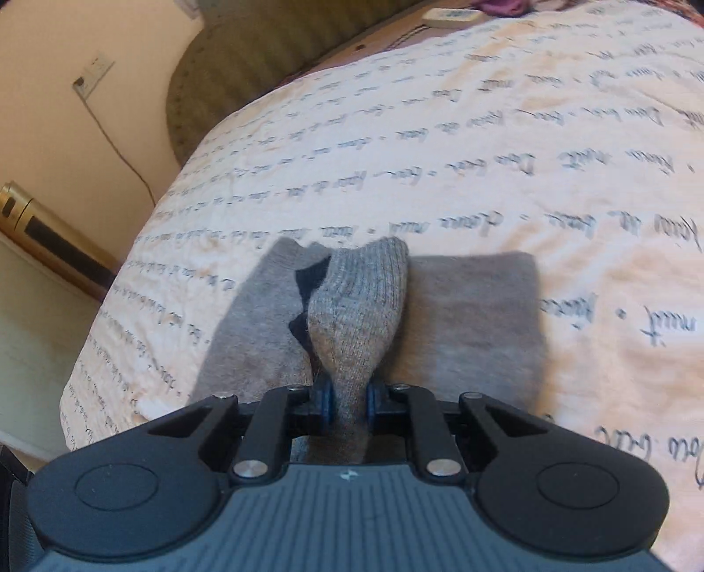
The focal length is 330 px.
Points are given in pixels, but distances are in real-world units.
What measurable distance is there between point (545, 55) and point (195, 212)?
0.632 m

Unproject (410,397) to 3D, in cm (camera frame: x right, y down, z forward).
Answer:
(1.9, 3.2, 9.5)

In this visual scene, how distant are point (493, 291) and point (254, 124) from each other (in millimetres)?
656

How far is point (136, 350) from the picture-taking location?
0.435 metres

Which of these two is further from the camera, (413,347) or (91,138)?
(91,138)

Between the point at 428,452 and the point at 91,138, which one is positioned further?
the point at 91,138

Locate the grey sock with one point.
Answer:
(352, 317)

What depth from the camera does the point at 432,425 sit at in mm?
75

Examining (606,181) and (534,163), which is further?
(534,163)

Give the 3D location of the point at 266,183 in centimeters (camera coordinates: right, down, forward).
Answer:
(-12.0, -16.1, 44.5)

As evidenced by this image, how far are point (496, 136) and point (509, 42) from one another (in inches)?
9.45

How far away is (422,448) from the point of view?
62mm

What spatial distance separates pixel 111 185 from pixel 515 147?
124.3 cm

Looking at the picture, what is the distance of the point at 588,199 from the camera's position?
180 millimetres

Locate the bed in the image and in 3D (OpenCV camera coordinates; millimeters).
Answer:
[484, 131], at (131, -157, 268)

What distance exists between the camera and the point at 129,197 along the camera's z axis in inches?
38.08

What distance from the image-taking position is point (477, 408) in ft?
0.269

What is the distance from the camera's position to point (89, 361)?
571mm

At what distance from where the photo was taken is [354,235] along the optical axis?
0.953 feet
